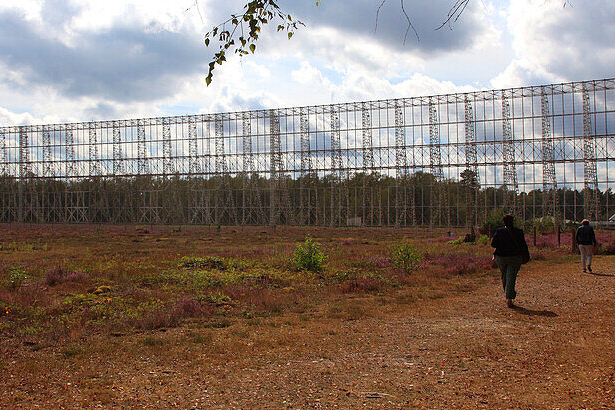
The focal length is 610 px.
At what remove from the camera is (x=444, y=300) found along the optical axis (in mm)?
11911

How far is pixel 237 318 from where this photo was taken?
32.8 feet

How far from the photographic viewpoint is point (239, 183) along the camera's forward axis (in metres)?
52.9

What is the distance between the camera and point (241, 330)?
8978mm

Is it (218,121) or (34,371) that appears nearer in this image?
(34,371)

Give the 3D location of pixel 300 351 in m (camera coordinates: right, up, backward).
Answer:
(-0.11, -1.82, -7.62)

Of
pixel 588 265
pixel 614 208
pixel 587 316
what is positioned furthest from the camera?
pixel 614 208

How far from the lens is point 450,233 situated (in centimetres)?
3585

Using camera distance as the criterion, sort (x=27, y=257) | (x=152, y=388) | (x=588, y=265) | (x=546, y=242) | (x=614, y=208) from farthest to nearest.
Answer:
(x=614, y=208), (x=546, y=242), (x=27, y=257), (x=588, y=265), (x=152, y=388)

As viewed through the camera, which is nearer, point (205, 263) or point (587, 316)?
point (587, 316)

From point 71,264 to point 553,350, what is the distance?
1526 centimetres

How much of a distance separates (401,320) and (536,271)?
28.3 ft

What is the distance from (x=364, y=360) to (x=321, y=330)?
74.1 inches

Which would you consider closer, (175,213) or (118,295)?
(118,295)

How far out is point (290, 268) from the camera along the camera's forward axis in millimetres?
17370

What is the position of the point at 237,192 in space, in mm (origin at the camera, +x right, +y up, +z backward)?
(-6237, 1096, -52921)

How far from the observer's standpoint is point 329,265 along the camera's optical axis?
728 inches

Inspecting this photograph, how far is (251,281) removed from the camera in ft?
47.1

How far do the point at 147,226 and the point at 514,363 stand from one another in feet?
155

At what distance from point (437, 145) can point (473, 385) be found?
40749 mm

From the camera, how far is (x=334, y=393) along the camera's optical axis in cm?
588

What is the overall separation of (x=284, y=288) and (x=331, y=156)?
3640 cm

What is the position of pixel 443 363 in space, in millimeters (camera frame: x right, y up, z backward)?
(1496, -1767, -6984)
